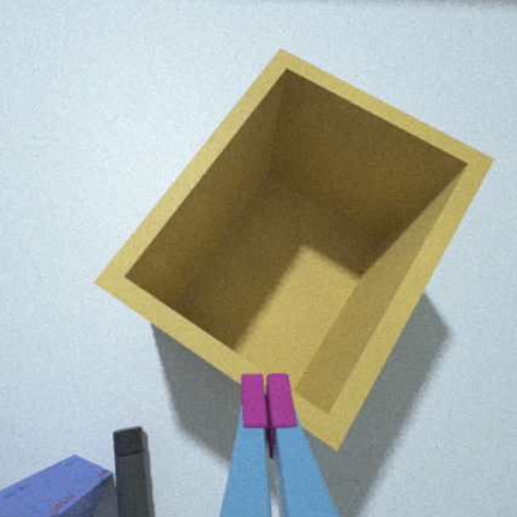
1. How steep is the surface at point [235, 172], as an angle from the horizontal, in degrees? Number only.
90
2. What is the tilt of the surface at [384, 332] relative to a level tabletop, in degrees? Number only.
0
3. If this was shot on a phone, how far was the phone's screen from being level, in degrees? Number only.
20
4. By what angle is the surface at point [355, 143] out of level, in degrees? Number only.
90
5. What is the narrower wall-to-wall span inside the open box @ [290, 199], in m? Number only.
0.097
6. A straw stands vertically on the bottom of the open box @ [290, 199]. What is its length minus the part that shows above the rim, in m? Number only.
0.094
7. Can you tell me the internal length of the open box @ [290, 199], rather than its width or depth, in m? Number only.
0.129
